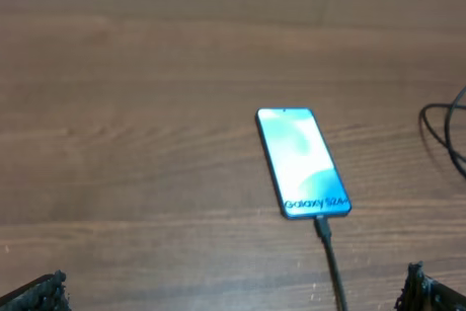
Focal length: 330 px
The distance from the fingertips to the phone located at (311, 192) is two hundred seventy-three millimetres.
